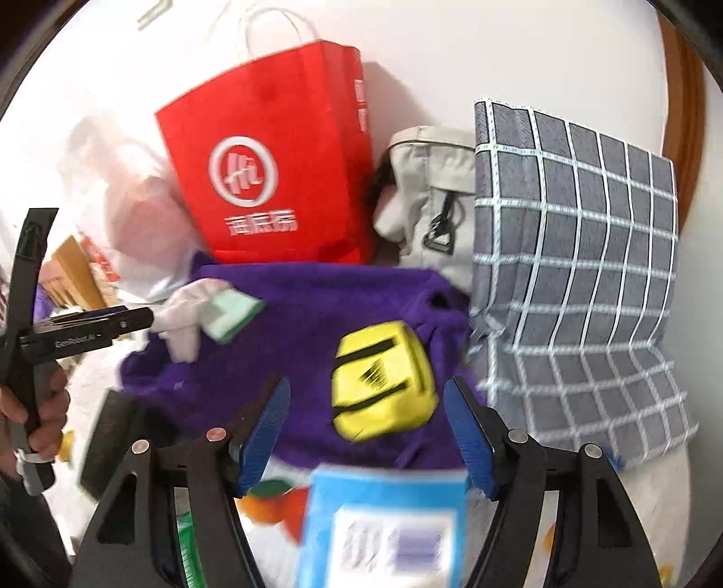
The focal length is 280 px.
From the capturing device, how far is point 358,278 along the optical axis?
0.995 ft

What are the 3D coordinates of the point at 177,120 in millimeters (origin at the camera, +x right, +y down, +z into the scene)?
(-215, -212, 206)

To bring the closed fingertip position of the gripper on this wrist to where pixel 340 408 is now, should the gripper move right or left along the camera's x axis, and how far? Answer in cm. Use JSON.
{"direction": "left", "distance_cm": 2.1}

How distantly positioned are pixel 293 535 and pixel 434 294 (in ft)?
0.74

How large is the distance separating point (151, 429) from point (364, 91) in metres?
0.42

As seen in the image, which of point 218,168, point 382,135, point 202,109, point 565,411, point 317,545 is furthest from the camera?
point 382,135

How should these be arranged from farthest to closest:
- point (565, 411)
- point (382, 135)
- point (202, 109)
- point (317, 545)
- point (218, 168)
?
1. point (382, 135)
2. point (218, 168)
3. point (202, 109)
4. point (565, 411)
5. point (317, 545)

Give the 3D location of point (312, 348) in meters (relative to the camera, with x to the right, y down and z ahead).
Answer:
(-0.054, 0.039, 0.269)

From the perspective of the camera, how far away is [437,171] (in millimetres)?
231

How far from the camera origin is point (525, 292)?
201 mm

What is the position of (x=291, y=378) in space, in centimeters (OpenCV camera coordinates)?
(-7.1, 6.6, 24.7)

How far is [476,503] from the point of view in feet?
0.50

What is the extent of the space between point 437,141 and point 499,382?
0.21 metres

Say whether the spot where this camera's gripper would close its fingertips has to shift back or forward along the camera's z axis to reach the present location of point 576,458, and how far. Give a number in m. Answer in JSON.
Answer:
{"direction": "back", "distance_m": 0.071}

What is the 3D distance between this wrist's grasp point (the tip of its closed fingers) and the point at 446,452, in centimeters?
7.1

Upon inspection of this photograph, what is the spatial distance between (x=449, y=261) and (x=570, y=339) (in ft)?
0.48

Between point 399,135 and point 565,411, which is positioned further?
point 399,135

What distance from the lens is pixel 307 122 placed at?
0.679 ft

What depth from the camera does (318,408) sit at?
0.726ft

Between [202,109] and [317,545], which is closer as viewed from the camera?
[317,545]

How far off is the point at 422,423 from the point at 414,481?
0.156 feet

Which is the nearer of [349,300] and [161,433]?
[161,433]

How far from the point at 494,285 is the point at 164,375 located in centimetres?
35.7

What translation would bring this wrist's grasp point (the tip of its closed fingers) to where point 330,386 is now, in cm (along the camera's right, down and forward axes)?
(-3.3, 3.3, 10.7)

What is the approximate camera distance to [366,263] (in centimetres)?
33.1

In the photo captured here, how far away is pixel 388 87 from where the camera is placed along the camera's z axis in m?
0.26

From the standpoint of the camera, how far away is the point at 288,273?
320mm
